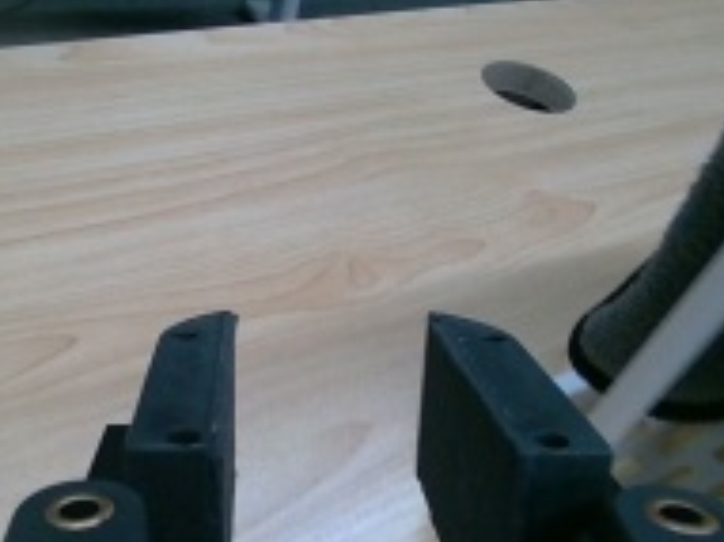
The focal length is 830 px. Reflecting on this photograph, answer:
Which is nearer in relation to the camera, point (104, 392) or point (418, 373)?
point (104, 392)

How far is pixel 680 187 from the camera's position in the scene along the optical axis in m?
0.401

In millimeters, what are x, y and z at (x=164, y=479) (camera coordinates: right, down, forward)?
(-18, 19, 73)

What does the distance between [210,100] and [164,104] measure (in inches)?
0.82

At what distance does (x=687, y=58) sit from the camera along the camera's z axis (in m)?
0.519

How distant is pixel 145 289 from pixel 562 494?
0.209 metres

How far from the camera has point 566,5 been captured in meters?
0.543

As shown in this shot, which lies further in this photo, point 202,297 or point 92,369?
point 202,297

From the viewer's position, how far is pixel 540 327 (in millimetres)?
302

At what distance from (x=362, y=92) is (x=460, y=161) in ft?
0.202

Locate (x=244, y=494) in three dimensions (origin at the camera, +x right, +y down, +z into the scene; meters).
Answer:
(-0.032, 0.060, 0.217)

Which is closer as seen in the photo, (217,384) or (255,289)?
(217,384)

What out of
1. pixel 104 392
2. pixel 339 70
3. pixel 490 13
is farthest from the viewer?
pixel 490 13

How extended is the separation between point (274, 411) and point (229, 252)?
7.1cm

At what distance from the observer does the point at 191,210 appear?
0.990 feet

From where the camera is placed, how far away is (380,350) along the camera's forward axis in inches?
10.68

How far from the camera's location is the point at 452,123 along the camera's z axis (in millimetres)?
396

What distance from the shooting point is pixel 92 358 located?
0.781ft

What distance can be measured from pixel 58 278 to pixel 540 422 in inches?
8.34

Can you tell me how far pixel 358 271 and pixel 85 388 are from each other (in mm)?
110

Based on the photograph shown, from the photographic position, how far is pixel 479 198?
354 mm

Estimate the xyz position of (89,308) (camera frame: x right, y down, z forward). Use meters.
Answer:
(-0.087, 0.012, 0.252)

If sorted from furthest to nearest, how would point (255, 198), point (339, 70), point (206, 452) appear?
point (339, 70) > point (255, 198) > point (206, 452)
